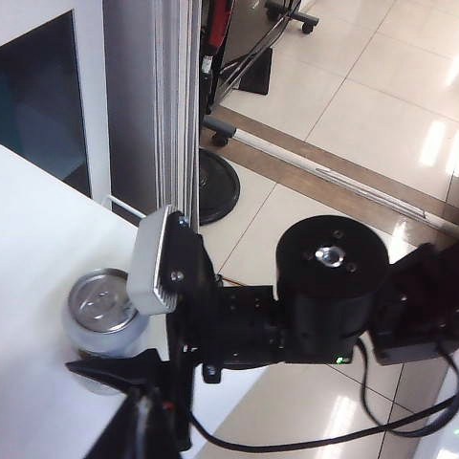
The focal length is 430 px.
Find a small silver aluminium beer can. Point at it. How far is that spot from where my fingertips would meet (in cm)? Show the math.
Where the fingertips would meet: at (143, 404), depth ≈ 9.5 cm
Small silver aluminium beer can: at (104, 325), depth ≈ 30.1 cm
Ahead = object depth - fingertip depth = 30.1 - 9.5 = 20.6 cm
Right of the fingertips ≈ -4.7 cm
Down from the fingertips ≈ 2.8 cm
Straight-line distance = sqrt(ahead^2 + right^2 + down^2) = sqrt(20.6^2 + (-4.7)^2 + 2.8^2) = 21.3 cm
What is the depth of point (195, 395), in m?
0.389
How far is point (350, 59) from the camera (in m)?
2.264
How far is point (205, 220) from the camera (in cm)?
148.5
